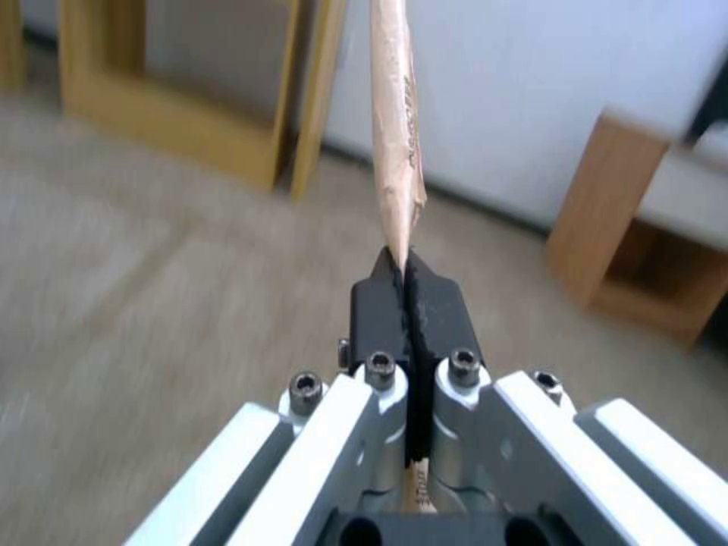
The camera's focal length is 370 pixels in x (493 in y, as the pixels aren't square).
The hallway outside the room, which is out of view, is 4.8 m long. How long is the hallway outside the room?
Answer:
The hallway is 4.8 m long.
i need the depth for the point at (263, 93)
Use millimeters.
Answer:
Around 1349 mm
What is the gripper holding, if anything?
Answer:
A thin, light tan item with printing
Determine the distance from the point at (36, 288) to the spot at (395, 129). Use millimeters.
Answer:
Around 628 mm
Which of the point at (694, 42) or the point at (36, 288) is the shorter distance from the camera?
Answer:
The point at (36, 288)
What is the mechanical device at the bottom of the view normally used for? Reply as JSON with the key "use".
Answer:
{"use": "gripping and holding objects"}
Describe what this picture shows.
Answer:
A metal gripper with black fingertips pinches a thin, tan, printed item above a carpeted floor, with blurry wooden furniture and a pale wall behind.
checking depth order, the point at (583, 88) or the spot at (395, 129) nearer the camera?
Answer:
The spot at (395, 129)
